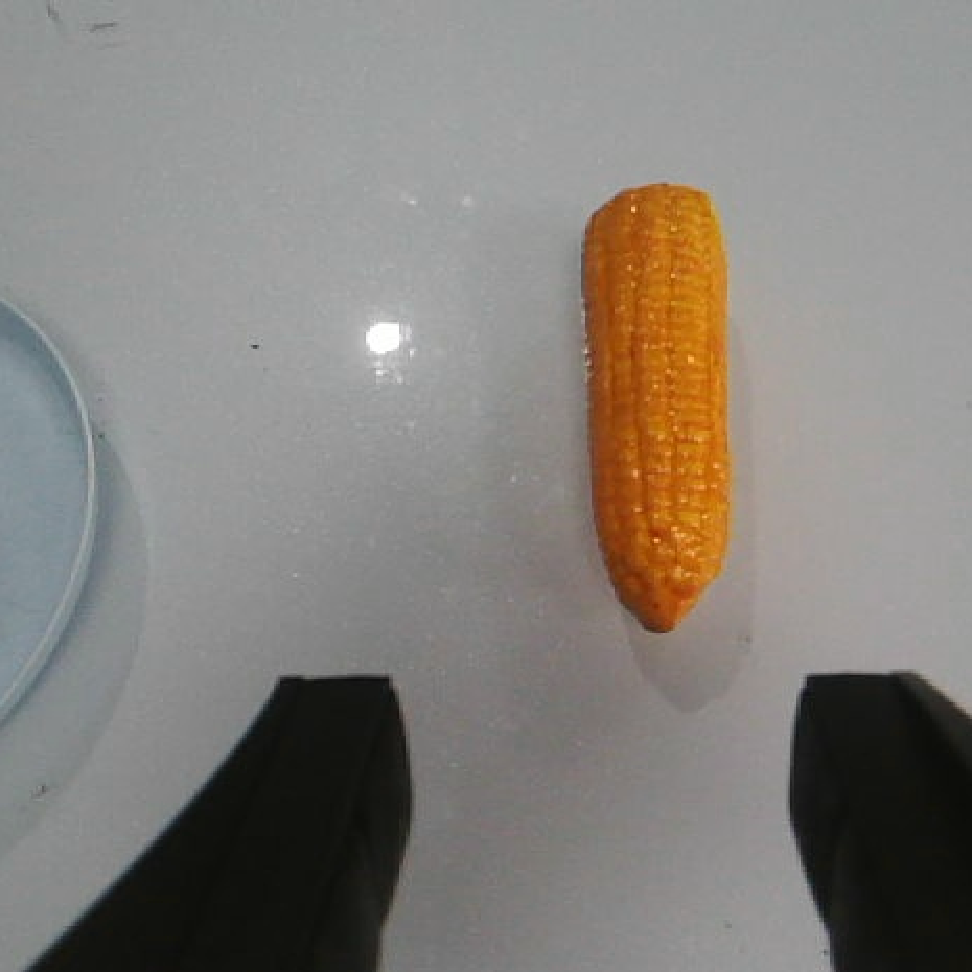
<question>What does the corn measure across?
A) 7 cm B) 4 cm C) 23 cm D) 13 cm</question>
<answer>B) 4 cm</answer>
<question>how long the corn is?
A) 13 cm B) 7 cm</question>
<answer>A) 13 cm</answer>
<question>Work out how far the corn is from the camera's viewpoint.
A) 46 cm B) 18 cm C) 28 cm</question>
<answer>C) 28 cm</answer>
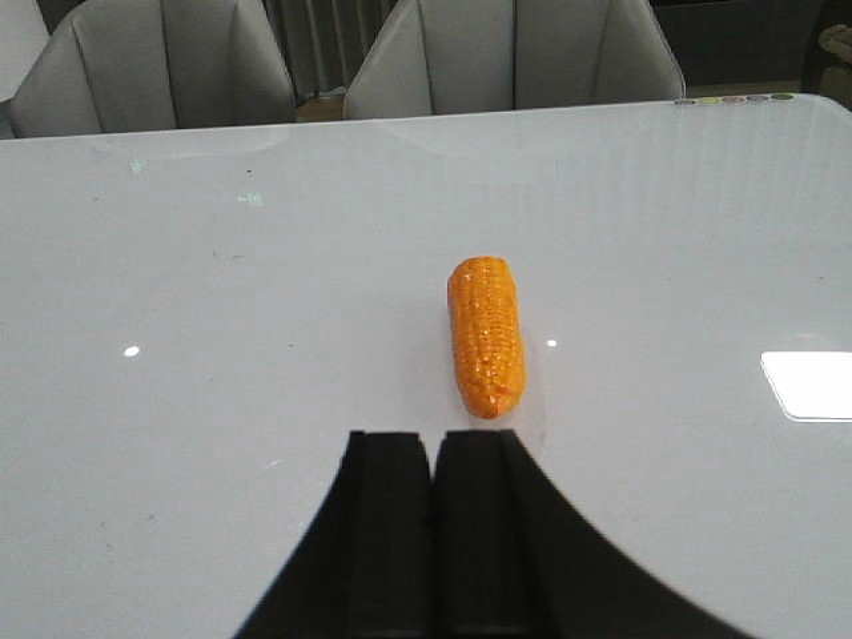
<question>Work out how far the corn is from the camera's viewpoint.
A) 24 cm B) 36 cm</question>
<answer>B) 36 cm</answer>
